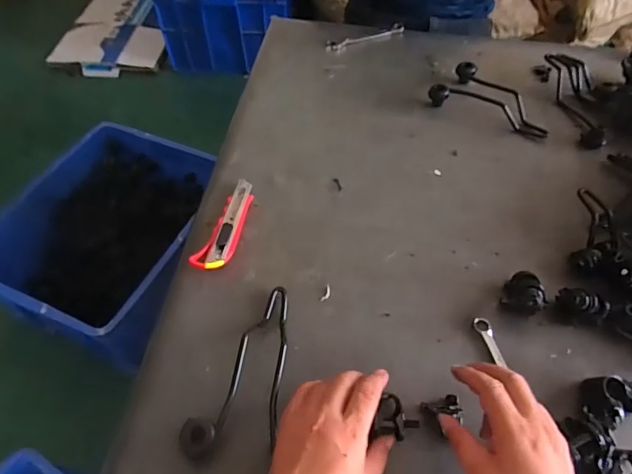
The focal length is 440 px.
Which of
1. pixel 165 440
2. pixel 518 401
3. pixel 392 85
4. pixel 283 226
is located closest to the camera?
pixel 518 401

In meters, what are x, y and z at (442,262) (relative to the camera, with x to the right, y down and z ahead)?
(0.163, 0.033, 0.571)

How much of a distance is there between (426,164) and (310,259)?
244 millimetres

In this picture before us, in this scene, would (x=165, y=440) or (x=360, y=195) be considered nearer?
(x=165, y=440)

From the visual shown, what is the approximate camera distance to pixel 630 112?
28.22 inches

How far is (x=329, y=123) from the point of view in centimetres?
71.6

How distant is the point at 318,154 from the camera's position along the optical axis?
2.221 feet

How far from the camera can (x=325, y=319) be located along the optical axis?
520mm

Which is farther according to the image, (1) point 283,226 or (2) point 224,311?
(1) point 283,226

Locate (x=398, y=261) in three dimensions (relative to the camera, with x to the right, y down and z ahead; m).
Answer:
(0.107, 0.032, 0.570)

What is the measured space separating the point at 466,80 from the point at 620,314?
0.454 metres

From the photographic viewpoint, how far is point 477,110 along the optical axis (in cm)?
73.3

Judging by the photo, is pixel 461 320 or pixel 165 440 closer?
pixel 165 440

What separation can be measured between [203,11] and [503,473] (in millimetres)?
1862

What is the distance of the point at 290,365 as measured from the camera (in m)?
0.476

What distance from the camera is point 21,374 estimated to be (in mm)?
1197

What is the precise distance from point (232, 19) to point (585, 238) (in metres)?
1.625

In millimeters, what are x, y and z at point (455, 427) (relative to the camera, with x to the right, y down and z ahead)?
(124, 170, 393)

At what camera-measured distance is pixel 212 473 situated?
442mm

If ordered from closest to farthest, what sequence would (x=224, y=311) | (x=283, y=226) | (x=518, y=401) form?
1. (x=518, y=401)
2. (x=224, y=311)
3. (x=283, y=226)

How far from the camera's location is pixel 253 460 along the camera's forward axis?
450 mm

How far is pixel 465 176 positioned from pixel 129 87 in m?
1.719
